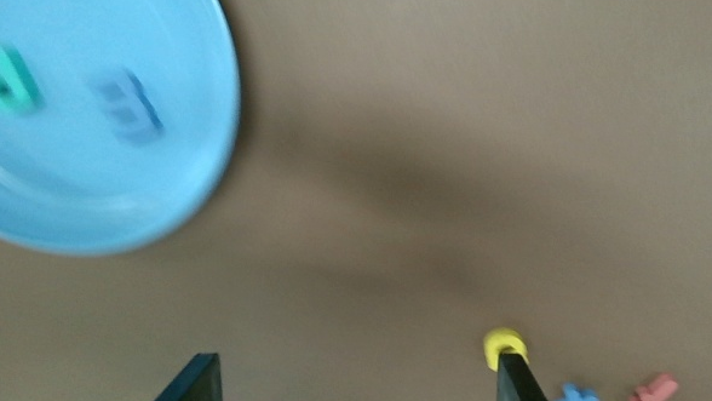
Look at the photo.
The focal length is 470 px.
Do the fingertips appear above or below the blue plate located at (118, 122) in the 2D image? below
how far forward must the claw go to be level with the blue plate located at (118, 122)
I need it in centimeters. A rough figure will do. about 10 centimeters
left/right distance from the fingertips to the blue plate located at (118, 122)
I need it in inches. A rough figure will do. 6 inches to the left
